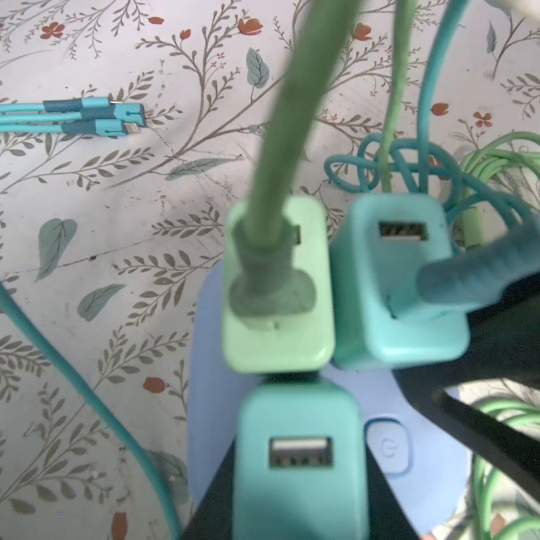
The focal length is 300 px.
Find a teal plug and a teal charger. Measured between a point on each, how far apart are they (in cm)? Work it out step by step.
Teal plug: pixel (300, 477), depth ≈ 5.8 cm
Teal charger: pixel (393, 233), depth ≈ 7.7 cm
Gap across the image ≈ 5.2 cm
Depth gap = 7.7 - 5.8 = 1.9 cm
Total distance = √(gap across the image² + depth gap²) = √(5.2² + 1.9²) = 5.5 cm
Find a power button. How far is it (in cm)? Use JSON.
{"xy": [387, 437], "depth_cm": 10.5}
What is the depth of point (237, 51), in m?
0.196
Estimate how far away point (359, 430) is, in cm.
6.2
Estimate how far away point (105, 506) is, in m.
0.123
